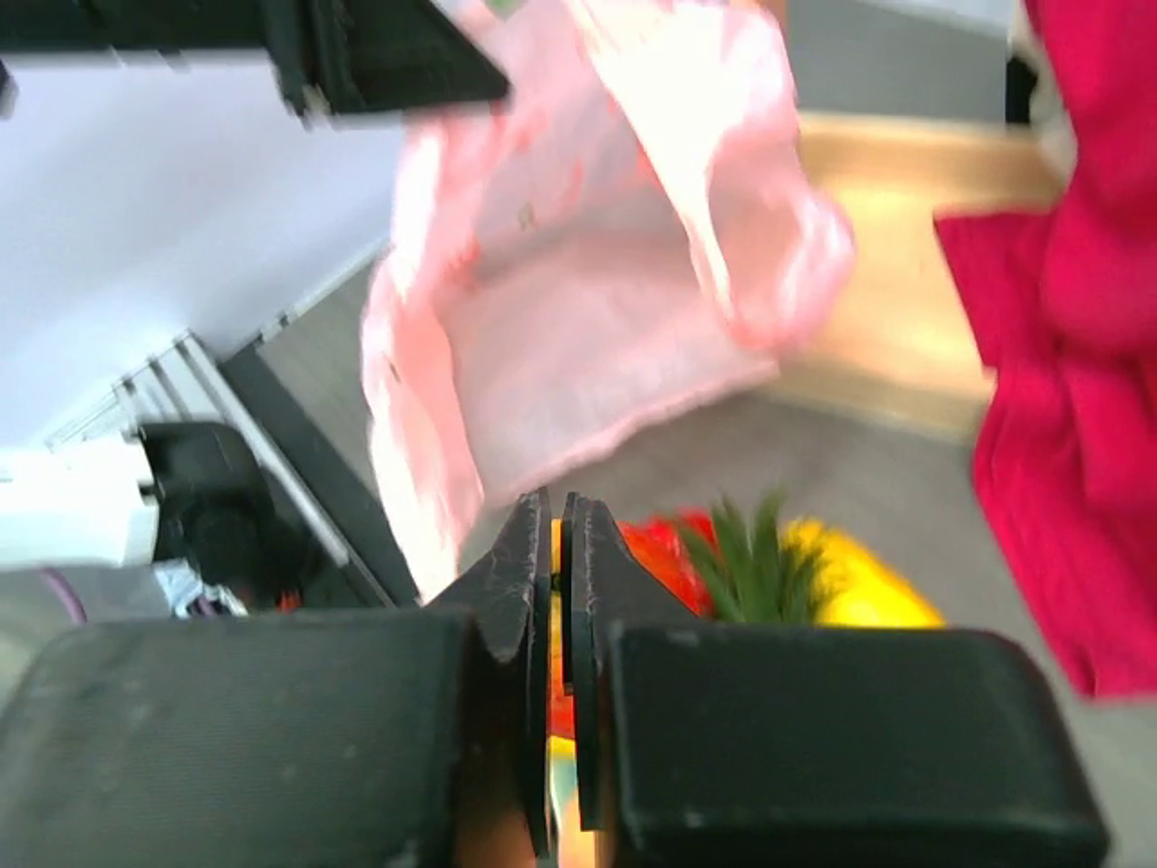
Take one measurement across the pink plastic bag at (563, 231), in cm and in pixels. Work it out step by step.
Real size ≈ 21.3 cm
Endpoints: (363, 362), (792, 83)
Size in pixels = √((792 - 363)² + (362 - 83)²) = 512 px
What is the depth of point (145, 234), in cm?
62.4
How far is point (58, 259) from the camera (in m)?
0.592
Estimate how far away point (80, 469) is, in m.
0.383
